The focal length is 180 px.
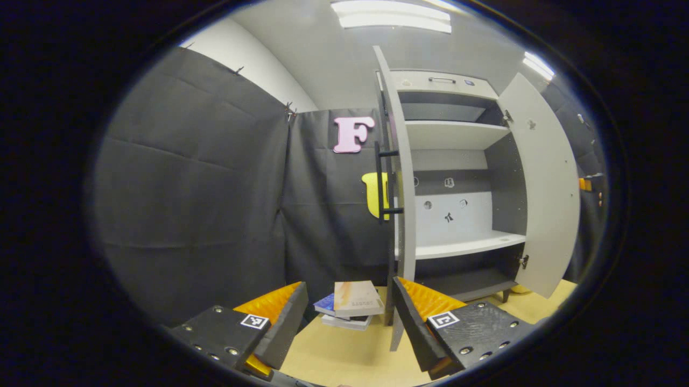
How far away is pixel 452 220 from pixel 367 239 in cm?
51.6

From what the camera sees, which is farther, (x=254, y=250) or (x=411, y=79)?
(x=254, y=250)

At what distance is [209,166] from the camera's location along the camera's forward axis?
0.604 metres

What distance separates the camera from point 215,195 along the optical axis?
2.073 ft

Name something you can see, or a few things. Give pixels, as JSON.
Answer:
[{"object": "wooden table", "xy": [350, 357]}, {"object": "white cabinet", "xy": [457, 128]}]

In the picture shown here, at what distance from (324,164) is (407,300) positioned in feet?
3.556

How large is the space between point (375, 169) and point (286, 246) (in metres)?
0.807

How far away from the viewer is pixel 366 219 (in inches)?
39.97

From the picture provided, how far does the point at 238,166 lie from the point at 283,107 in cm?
77.0

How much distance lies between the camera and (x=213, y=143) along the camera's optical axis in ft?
2.053

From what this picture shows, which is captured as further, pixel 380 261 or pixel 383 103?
pixel 380 261

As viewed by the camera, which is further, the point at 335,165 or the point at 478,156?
the point at 335,165

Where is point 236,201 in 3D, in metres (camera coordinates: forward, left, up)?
(0.745, 0.541, -0.034)

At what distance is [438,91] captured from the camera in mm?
471

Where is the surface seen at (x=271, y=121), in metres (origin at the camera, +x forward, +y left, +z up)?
(1.047, 0.519, 0.603)

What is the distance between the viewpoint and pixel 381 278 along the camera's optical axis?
96.2 centimetres

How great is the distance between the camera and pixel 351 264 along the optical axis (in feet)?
3.256

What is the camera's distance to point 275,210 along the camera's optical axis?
3.290ft
